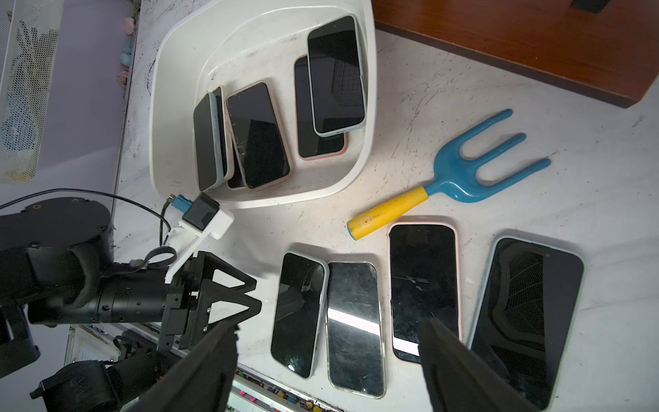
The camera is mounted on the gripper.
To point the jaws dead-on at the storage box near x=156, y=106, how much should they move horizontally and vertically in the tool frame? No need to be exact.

left by 274 mm and up by 51 mm

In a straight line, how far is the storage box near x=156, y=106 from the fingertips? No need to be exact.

432 mm

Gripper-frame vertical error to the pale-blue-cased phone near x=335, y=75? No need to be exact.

up by 92 mm

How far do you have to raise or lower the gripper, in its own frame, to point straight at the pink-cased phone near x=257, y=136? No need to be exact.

up by 13 mm

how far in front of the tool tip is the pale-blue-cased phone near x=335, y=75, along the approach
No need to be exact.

301 mm

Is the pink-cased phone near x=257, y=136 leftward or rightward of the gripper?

left

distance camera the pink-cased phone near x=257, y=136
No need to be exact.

364 mm

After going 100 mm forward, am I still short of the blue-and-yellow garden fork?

yes

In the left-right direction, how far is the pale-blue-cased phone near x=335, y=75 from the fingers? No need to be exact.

right by 10 mm

